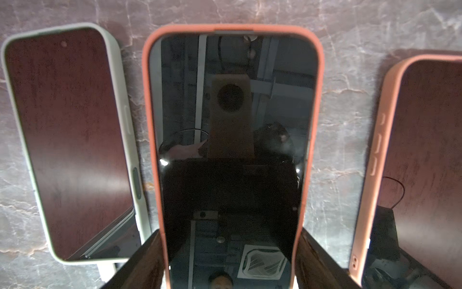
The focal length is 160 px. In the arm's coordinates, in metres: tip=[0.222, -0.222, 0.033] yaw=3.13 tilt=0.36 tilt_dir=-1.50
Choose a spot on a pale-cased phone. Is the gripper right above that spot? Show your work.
Pale-cased phone: at (70, 140)
Where the gripper would land: (229, 234)
Offset right in the picture ≈ -0.108 m
Offset up in the picture ≈ 0.051 m
Picture right, in the arm's axes = (cos(yaw), sin(yaw)) = (cos(3.13), sin(3.13)) = (-1.000, 0.012)
Picture up, in the arm's axes = (-sin(yaw), cos(yaw)) = (-0.012, -1.000)
Move = offset right * picture right + offset up * picture up = -0.108 * (-1.000, 0.012) + 0.051 * (-0.012, -1.000) = (0.107, -0.052) m
New position = tip + move = (0.222, -0.222) + (0.107, -0.052) = (0.329, -0.274) m
Distance to move = sqrt(0.107^2 + (-0.052)^2) = 0.119 m
Lined up (within 0.02 m)? 0.119 >= 0.02, so no
